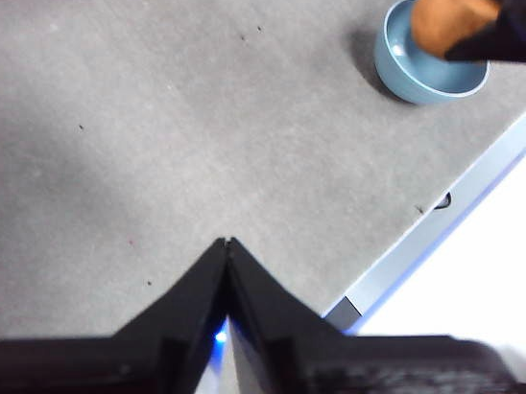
The along-axis distance from the fingertips to the potato near x=446, y=18 works out to 10.1 in.
Right now, the bowl near x=411, y=79 is 14.7 in from the gripper tips.
The left-right offset of the potato near x=446, y=18 with respect to the end effector is 6.8 in to the right.
